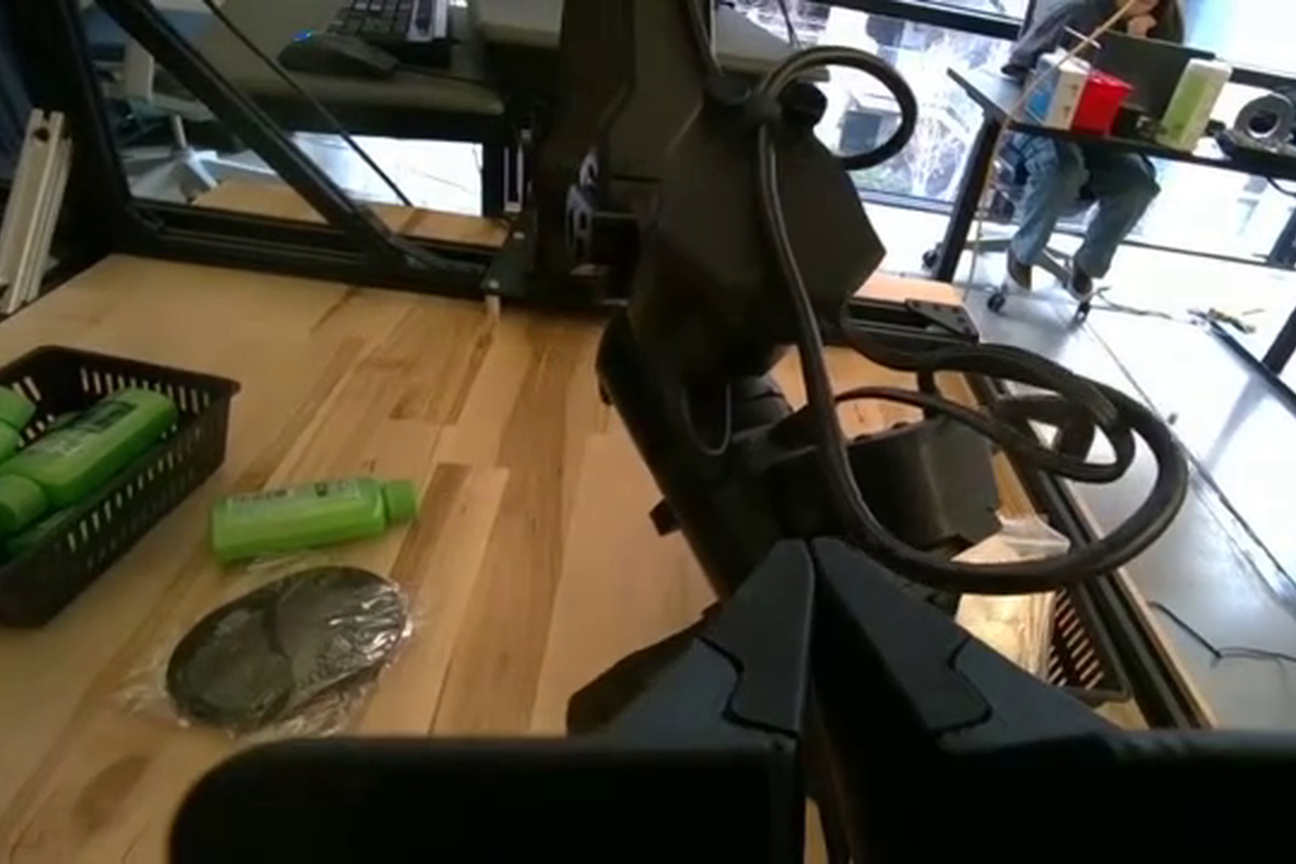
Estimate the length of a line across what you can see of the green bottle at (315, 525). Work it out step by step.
Actual span ≈ 3.3 cm
Edge pixels: (308, 485), (319, 547)
Span in pixels = √((319 − 308)² + (547 − 485)²) = 63 px
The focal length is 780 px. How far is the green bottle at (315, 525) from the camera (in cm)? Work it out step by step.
Depth = focal length × actual span ÷ span in pixels = 780 × 3.3 ÷ 63 = 40.9 cm
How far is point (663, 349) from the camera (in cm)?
23.9
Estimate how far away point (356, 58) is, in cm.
90.5
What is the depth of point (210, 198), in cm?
71.1
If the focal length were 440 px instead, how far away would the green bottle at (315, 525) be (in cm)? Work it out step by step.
Depth = focal length × actual span ÷ span in pixels = 440 × 3.3 ÷ 63 = 23.0 cm
